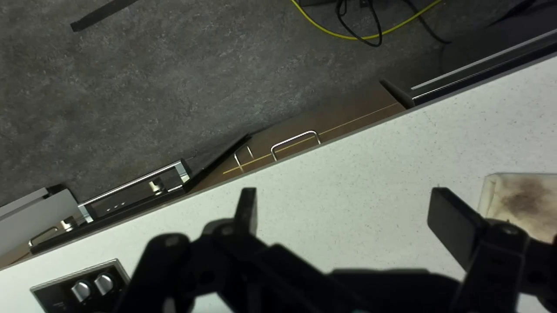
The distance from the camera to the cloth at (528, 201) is 19.0 inches.
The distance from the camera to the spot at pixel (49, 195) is 76.9 inches.
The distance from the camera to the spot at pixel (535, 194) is 19.0 inches.
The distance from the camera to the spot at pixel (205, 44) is 58.7 inches.
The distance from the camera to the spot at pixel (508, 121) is 18.7 inches.
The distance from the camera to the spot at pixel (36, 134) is 73.8 inches.
